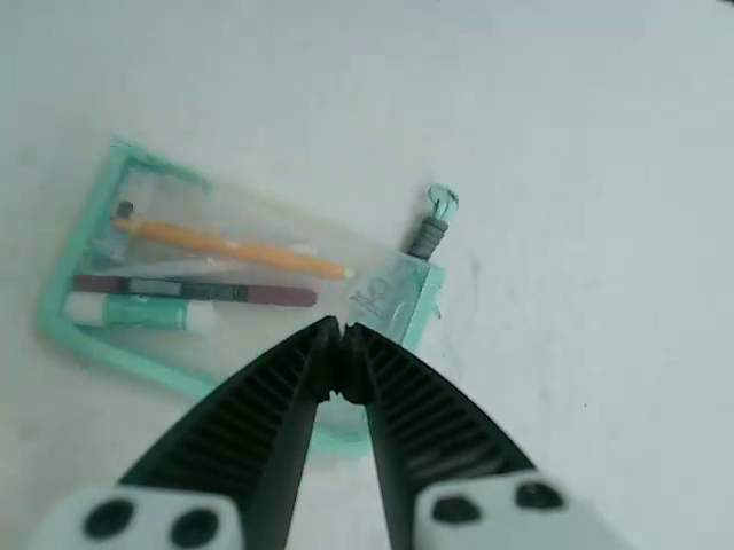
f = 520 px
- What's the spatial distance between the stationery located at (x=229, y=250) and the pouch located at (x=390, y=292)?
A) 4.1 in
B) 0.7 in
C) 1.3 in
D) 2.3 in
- A)
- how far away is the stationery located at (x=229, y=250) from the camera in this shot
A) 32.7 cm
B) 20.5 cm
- A)
